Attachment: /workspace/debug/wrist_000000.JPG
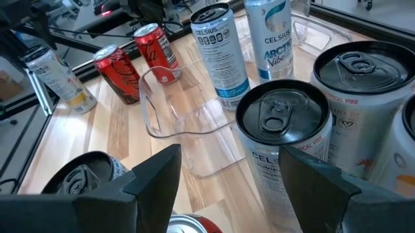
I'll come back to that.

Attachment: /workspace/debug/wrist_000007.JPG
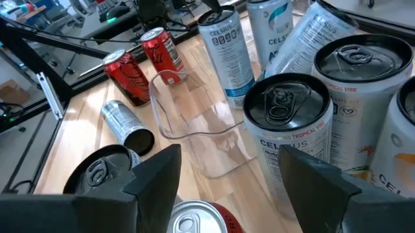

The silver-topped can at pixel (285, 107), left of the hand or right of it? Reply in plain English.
Going by the photo, right.

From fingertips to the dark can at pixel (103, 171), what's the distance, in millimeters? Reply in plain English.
I'd put it at 98 mm.

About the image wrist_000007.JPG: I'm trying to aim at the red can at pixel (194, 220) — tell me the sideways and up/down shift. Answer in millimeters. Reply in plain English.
Move the gripper 21 mm left and 54 mm down.

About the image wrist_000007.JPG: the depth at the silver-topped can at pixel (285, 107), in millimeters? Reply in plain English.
Its depth is about 134 mm.

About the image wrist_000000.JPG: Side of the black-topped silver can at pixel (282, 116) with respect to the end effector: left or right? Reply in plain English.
Right for the black-topped silver can at pixel (282, 116).

